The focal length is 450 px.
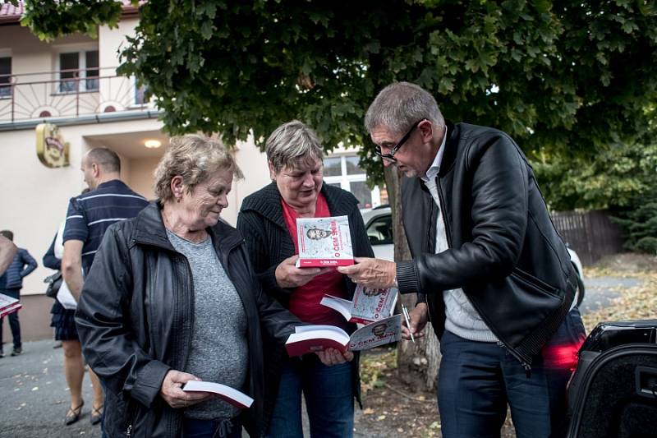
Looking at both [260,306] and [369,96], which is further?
[369,96]

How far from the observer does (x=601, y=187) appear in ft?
55.9

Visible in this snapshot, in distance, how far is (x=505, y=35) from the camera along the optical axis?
362 cm

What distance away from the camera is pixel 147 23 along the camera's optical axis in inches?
182

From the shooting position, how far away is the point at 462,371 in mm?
1882

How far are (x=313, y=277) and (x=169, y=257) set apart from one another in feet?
2.00

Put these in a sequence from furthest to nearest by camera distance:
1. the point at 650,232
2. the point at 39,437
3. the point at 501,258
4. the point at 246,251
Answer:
the point at 650,232 → the point at 39,437 → the point at 246,251 → the point at 501,258

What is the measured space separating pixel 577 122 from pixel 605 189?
47.4 ft

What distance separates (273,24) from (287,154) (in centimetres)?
222

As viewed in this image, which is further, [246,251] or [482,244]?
[246,251]

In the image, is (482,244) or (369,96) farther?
(369,96)

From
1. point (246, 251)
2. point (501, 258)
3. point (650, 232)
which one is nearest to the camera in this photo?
point (501, 258)

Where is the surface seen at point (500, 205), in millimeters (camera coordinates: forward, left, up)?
(1645, -633, 48)

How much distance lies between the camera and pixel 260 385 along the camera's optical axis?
190cm

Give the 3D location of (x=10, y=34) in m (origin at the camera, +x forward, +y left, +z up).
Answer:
(11.52, 8.21, 4.77)

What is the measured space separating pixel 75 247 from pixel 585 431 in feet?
10.8

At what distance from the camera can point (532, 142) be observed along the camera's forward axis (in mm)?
5043

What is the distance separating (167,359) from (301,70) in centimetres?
281

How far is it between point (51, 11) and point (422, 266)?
443 centimetres

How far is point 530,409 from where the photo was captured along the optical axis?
68.7 inches

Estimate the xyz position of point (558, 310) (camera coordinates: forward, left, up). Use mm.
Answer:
(1750, -902, -357)

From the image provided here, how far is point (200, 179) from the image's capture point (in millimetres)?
1874

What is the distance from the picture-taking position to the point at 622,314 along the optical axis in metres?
7.91
